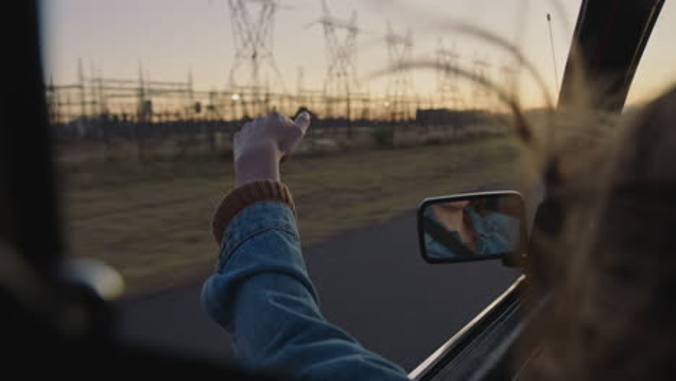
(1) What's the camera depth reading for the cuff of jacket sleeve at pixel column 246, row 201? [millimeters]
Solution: About 1078 mm
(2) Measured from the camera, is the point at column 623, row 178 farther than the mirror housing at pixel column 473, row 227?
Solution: No
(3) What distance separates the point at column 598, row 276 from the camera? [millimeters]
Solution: About 762 mm
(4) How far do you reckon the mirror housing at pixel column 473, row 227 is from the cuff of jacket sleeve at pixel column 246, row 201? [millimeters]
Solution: About 471 mm
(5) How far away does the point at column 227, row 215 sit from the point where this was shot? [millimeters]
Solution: About 1094 mm
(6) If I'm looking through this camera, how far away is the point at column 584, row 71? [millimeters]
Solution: About 1385 mm
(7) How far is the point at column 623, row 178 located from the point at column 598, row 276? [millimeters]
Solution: About 83 mm
